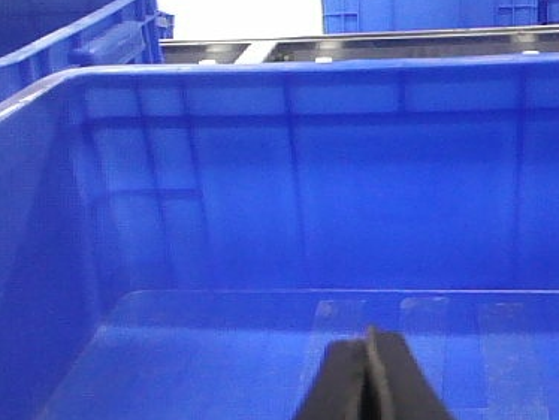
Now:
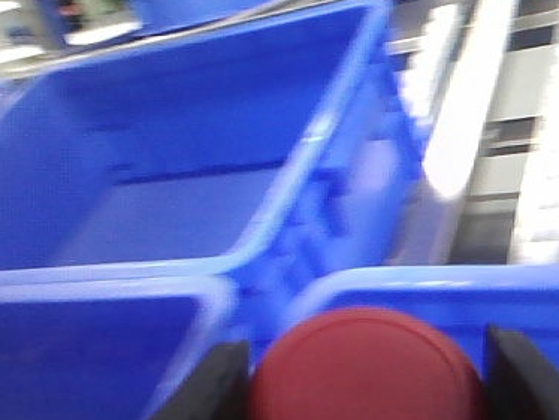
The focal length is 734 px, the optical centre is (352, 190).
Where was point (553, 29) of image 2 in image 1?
hidden
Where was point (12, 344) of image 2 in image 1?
out of view
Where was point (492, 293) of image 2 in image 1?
[207, 76]
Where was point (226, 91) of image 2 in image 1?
out of view
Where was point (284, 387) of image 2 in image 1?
moved
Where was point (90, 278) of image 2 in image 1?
out of view
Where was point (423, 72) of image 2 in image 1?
hidden
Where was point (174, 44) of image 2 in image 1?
out of view
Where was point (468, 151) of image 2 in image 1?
hidden
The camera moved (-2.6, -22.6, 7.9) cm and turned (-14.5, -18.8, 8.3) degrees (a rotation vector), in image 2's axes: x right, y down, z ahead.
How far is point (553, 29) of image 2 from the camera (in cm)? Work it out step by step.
Same point in image 1: hidden, so can't triangulate
Depth by eye ≈ 91.9 cm
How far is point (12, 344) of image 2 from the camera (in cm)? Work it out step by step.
Same point in image 1: out of view, so can't triangulate
Depth by eye ≈ 52.2 cm
